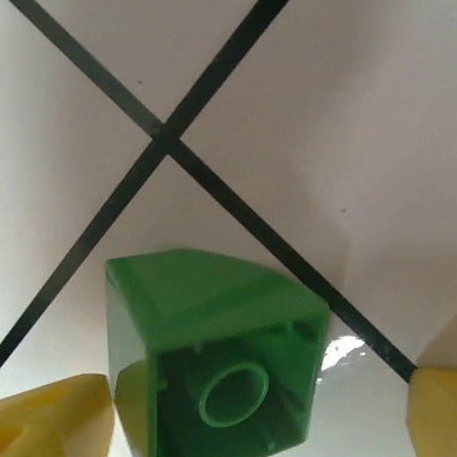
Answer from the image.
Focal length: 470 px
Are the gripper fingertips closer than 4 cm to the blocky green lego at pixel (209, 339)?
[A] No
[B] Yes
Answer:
[B]
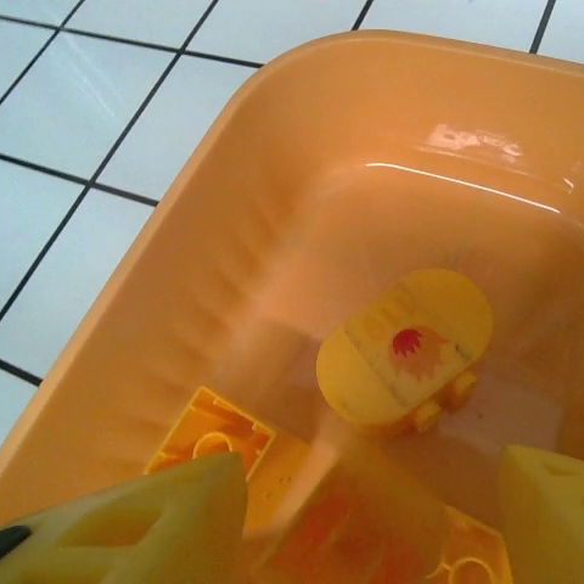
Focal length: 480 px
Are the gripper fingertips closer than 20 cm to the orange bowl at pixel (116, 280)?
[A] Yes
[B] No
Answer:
[A]
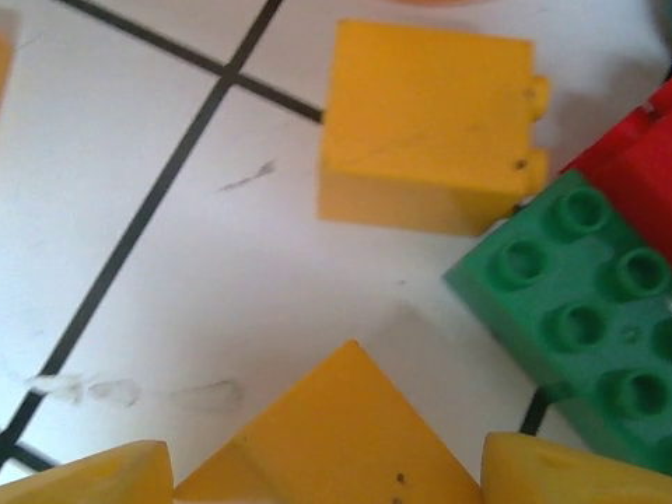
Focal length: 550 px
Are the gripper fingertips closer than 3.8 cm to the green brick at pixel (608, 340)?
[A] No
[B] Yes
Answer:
[A]
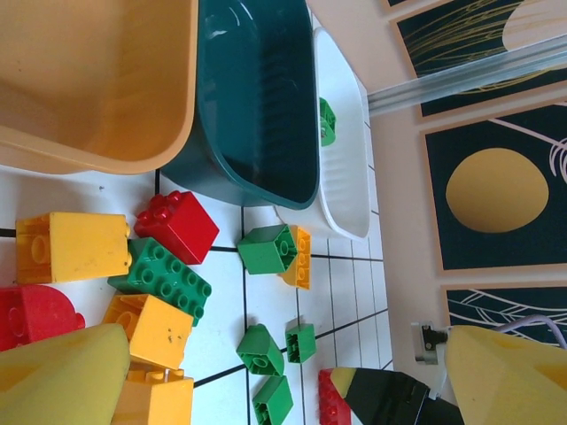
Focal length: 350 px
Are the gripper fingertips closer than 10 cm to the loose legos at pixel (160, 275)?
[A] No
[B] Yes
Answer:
[A]
